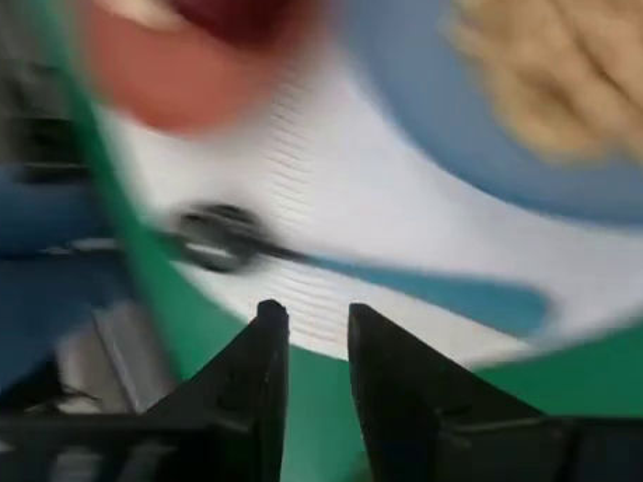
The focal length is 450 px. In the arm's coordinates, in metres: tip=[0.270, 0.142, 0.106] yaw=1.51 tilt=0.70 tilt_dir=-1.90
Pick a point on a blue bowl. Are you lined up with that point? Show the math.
Blue bowl: pixel (418, 73)
Spot straight below the gripper: (450, 255)
Offset right in the image ~ -0.018 m
Offset up in the image ~ 0.074 m
Image right, in the arm's axes = (cos(yaw), sin(yaw)) = (cos(1.51), sin(1.51)) = (0.061, 0.998)
Image up, in the arm's axes = (-sin(yaw), cos(yaw)) = (-0.998, 0.061)
Move = offset right * image right + offset up * image up = -0.018 * (0.061, 0.998) + 0.074 * (-0.998, 0.061) = (-0.075, -0.013) m
Target = tip + move = (0.270, 0.142) + (-0.075, -0.013) = (0.195, 0.129) m
Distance to move = sqrt((-0.075)**2 + (-0.013)**2) = 0.076 m
Lined up (within 0.02 m)? 0.076 >= 0.02, so no
